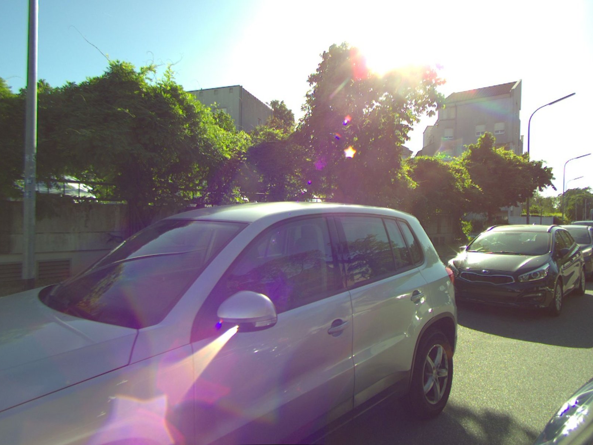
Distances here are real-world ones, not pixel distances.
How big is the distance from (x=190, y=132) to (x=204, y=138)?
1.76 feet

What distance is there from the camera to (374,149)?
12.2 metres

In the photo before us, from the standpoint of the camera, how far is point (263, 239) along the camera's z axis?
282cm

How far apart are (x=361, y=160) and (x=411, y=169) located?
6.08m

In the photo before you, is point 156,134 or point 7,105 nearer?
point 7,105

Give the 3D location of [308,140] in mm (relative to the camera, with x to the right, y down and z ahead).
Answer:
(410, -2710, 12701)

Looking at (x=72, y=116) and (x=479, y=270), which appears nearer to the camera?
(x=479, y=270)

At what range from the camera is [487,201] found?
21.2m

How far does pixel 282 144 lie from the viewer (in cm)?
1165

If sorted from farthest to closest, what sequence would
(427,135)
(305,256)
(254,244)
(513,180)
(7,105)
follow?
1. (427,135)
2. (513,180)
3. (7,105)
4. (305,256)
5. (254,244)

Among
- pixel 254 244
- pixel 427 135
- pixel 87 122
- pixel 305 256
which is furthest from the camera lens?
pixel 427 135

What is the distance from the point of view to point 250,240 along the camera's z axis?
2.82 m

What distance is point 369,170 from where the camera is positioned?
41.2 ft

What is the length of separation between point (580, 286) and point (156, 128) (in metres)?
9.45

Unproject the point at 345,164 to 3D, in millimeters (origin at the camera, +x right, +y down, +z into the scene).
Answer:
(1797, -2035, 13570)

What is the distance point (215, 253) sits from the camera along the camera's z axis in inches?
129

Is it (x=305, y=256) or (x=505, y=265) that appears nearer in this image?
(x=305, y=256)

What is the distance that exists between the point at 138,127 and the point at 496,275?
24.1 feet

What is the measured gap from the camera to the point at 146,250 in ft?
8.01

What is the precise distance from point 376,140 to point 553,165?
14916 mm

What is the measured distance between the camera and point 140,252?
258 cm

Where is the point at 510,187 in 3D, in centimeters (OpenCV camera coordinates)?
(1187, -190, 2094)

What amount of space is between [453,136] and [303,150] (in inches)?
1742
